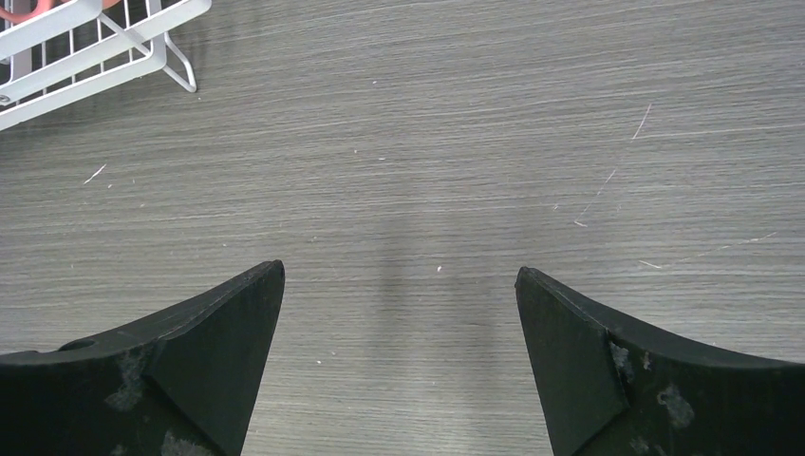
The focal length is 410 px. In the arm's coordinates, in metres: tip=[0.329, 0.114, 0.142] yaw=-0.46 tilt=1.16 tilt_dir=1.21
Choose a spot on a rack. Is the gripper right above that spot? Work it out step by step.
Rack: pixel (121, 37)
Where the gripper would land: (442, 305)
Gap right in the picture: about -0.210 m
Gap up in the picture: about 0.177 m
Picture right, in the arm's axes = (cos(yaw), sin(yaw)) = (cos(-0.46), sin(-0.46)) = (0.896, -0.444)
Picture up, in the arm's axes = (-sin(yaw), cos(yaw)) = (0.444, 0.896)
Move = gap right * picture right + gap up * picture up = -0.210 * (0.896, -0.444) + 0.177 * (0.444, 0.896) = (-0.110, 0.252) m
Goal = tip + move = (0.329, 0.114) + (-0.110, 0.252) = (0.219, 0.366) m
Length of the move = sqrt((-0.110)^2 + 0.252^2) = 0.275 m
Lined up (within 0.02 m)? 0.275 >= 0.02, so no
